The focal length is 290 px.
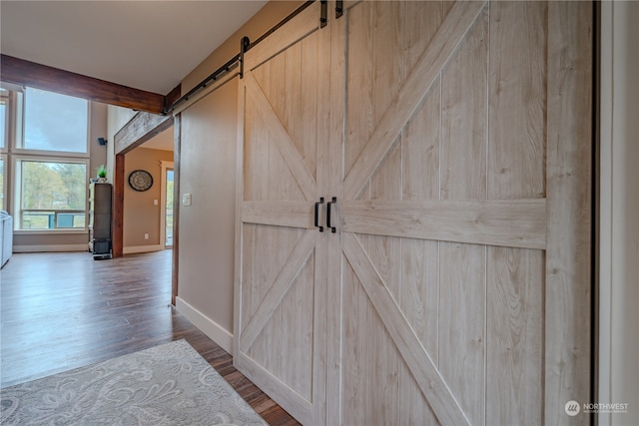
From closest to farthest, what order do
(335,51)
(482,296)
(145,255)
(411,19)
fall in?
(482,296) < (411,19) < (335,51) < (145,255)

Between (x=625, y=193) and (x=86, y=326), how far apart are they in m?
3.67

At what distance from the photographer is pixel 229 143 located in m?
2.35

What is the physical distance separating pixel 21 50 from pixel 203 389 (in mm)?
3252

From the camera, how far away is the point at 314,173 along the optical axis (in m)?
1.53

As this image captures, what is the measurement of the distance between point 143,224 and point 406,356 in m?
7.81

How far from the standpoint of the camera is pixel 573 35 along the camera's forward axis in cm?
77

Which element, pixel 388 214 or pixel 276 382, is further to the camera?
pixel 276 382

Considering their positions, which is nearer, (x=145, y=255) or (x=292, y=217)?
(x=292, y=217)

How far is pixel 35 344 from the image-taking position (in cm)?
229

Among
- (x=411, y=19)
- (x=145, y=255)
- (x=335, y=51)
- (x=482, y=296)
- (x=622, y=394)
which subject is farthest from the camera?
(x=145, y=255)

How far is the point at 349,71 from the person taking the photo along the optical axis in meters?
1.35

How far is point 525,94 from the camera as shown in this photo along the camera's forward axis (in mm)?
859

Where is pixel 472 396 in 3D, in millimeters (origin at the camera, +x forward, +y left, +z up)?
(963, -515, -617)

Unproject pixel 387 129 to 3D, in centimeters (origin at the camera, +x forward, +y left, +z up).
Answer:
(119, -28, 35)

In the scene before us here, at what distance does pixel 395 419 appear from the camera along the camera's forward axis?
116 centimetres

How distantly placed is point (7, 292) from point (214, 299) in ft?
10.4

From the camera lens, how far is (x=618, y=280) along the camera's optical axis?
0.71 metres

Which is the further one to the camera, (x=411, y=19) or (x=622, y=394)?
(x=411, y=19)

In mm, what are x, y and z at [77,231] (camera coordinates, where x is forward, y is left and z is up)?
(7336, 6194, -485)

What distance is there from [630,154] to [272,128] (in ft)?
5.10

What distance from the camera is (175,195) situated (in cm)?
322

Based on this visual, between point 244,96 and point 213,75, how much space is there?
25.9 inches
